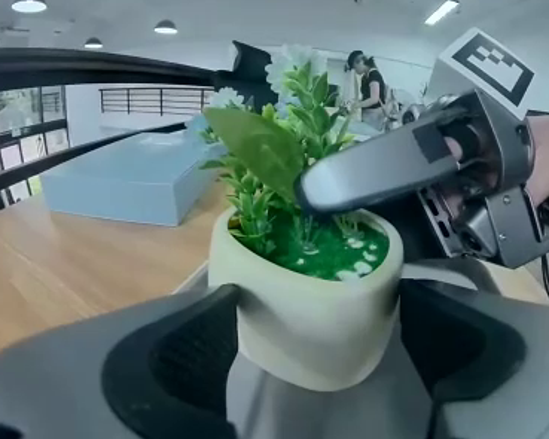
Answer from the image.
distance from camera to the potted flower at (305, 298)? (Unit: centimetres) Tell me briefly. The z-distance from the camera to the potted flower at (305, 298) is 8.1 cm.
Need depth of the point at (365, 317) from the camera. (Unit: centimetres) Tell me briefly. Relative to the camera, the point at (365, 317) sits at a depth of 8.3 cm.
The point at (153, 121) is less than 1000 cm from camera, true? yep
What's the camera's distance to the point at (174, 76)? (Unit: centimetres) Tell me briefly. Looking through the camera, the point at (174, 76) is about 68.2 cm away.
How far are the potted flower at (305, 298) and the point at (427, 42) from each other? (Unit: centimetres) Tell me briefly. Going straight from the potted flower at (305, 298) to the point at (427, 42) covers 642.5 cm.
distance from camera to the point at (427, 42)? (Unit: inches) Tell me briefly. Seen from the camera, the point at (427, 42) lies at a depth of 136.9 in.
